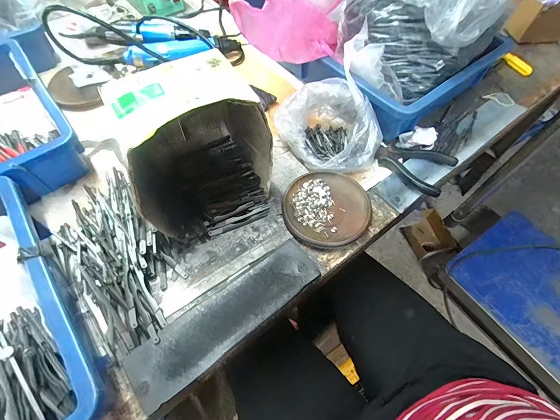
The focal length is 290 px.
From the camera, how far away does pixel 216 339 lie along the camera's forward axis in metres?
0.287

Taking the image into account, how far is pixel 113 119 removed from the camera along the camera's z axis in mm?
245

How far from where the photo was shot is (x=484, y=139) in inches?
17.24

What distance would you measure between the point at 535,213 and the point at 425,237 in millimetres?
517

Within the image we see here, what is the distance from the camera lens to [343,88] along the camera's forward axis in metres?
0.392

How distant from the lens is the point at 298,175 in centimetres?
41.3

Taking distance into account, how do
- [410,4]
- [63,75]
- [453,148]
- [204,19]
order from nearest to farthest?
1. [410,4]
2. [453,148]
3. [63,75]
4. [204,19]

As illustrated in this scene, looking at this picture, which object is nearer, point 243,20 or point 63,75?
point 243,20

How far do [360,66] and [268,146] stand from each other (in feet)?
0.664

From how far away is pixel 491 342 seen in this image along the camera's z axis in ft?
2.849

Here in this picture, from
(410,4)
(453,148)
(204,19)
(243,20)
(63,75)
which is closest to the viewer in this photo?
(243,20)

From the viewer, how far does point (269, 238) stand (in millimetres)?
360

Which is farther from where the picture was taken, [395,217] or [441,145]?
[441,145]

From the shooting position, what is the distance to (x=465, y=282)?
33.43 inches

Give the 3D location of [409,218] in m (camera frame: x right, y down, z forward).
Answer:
(0.384, 0.025, 0.846)

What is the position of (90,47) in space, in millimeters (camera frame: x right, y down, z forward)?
(-383, -329, 578)

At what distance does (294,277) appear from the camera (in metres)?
0.323

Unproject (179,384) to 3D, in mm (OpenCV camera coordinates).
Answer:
(-93, 163, 267)

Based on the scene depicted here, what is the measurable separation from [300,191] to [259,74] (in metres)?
0.290

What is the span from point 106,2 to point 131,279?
0.703 m

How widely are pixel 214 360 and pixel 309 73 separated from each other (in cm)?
46.5

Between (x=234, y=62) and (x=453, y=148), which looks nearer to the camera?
(x=453, y=148)

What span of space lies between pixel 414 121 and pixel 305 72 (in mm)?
208
